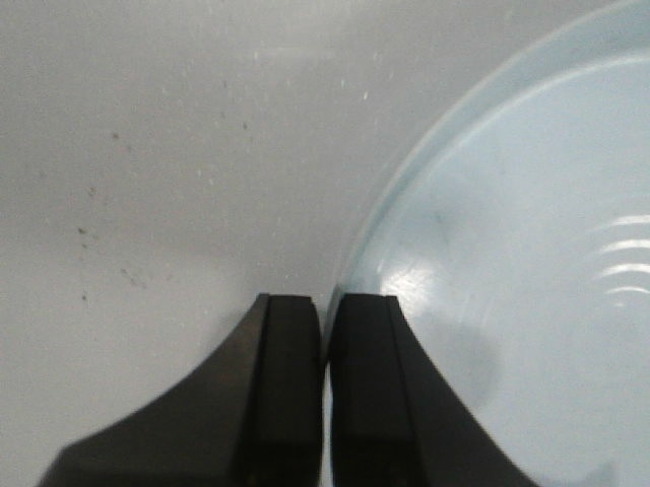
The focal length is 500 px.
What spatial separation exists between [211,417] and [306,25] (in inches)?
3.86

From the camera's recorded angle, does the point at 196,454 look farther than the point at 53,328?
No

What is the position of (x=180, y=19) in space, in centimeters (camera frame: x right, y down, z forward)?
(-3.7, -5.1, 12.8)

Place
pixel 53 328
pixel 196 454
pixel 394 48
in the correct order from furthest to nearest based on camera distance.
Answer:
pixel 53 328 > pixel 394 48 > pixel 196 454

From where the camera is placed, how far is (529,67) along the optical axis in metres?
0.133

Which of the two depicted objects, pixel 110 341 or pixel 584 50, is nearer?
pixel 584 50

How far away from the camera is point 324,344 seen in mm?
115

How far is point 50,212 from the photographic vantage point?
0.465 feet

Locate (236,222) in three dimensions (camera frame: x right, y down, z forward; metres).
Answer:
(-0.026, 0.001, 0.143)

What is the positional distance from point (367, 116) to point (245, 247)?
0.168 ft

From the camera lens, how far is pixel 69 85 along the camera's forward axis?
0.434 ft

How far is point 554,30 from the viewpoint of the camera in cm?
13.0

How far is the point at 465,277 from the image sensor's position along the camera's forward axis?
145mm

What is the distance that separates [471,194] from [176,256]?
87 mm

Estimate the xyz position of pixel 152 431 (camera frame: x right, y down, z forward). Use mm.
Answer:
(-23, 28, 67)

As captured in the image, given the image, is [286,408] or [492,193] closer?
[286,408]

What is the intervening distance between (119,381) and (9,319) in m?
0.037

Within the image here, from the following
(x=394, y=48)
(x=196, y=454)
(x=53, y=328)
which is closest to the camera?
(x=196, y=454)

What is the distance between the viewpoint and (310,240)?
0.145 metres

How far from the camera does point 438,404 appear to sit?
0.257ft

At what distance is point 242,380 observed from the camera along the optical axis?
0.260 ft

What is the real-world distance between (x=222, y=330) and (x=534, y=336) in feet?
0.307

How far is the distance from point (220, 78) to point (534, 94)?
3.31 inches
